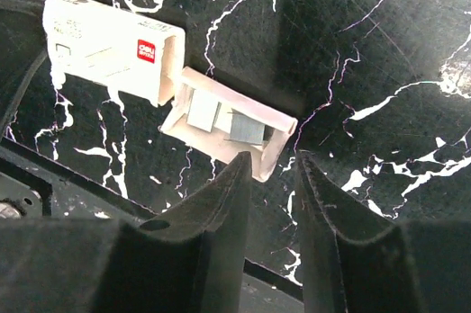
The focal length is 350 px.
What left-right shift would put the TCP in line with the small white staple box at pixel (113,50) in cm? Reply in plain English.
Close to 6.4 centimetres to the left.

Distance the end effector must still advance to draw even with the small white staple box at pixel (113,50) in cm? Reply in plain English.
Still 2.9 centimetres.

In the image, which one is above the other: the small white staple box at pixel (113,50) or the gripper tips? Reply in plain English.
The small white staple box at pixel (113,50) appears above the gripper tips in the image.

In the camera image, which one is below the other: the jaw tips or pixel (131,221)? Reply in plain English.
In the camera image, pixel (131,221) is below the jaw tips.

